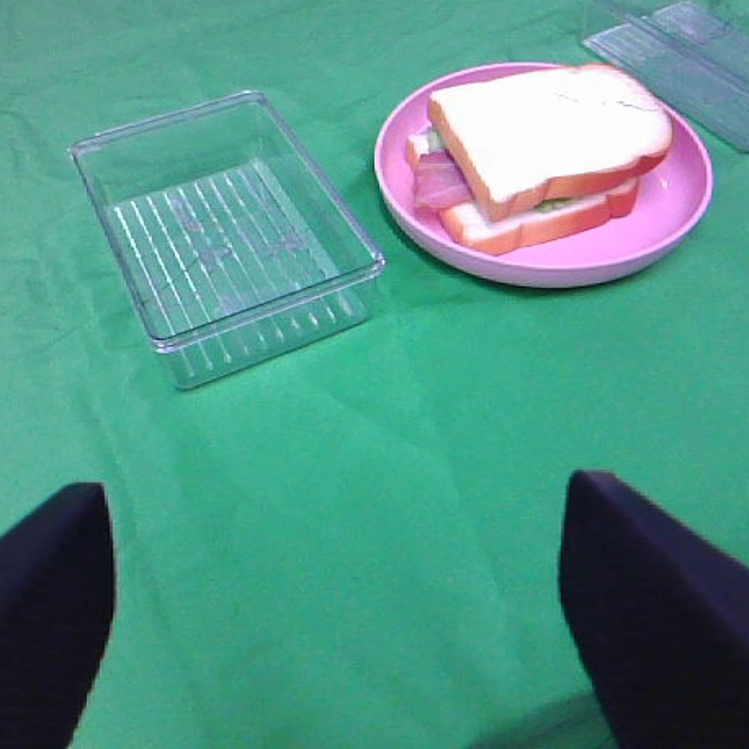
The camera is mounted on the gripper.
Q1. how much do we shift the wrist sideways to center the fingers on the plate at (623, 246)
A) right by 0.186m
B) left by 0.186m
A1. A

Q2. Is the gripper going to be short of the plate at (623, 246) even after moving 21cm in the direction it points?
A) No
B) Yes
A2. B

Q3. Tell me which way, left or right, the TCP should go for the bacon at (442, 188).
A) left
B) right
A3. B

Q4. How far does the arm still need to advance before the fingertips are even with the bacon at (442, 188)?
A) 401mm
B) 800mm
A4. A

